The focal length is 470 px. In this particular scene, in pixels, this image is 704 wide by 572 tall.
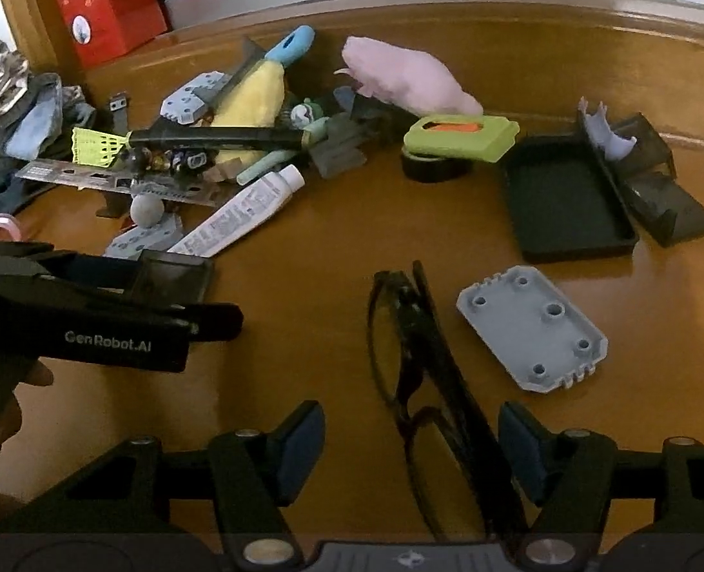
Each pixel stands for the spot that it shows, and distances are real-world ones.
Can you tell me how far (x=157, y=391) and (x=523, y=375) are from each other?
0.593 feet

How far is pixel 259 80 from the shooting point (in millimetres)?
335

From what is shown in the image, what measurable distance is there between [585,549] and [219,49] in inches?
19.76

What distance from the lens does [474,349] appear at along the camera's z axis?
0.21 m

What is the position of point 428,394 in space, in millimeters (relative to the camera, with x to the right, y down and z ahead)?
(31, 45, 194)

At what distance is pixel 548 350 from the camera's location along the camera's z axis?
7.35 inches

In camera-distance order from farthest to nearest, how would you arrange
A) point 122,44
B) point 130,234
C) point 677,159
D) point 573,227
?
point 122,44
point 130,234
point 677,159
point 573,227

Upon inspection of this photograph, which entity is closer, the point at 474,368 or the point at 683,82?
the point at 474,368

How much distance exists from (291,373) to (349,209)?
0.12 m

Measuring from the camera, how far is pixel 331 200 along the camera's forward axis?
32.0 centimetres

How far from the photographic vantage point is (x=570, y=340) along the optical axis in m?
0.19

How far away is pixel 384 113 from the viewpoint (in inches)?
13.51

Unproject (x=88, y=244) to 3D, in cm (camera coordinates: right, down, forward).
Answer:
(-22.8, -3.6, 36.9)

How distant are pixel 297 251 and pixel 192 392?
10.6 cm

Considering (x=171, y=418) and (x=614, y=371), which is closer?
(x=614, y=371)

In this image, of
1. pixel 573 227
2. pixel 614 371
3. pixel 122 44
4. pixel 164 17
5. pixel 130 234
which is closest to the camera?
pixel 614 371

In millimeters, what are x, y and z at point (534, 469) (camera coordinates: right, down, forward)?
(38, 39, 91)

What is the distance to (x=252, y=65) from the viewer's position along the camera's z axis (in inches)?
13.32

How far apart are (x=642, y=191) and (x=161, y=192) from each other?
0.32m

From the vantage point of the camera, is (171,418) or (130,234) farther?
(130,234)

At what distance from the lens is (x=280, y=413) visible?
0.21 meters

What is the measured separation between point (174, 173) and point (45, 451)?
0.731 ft

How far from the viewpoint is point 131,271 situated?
10.53 inches
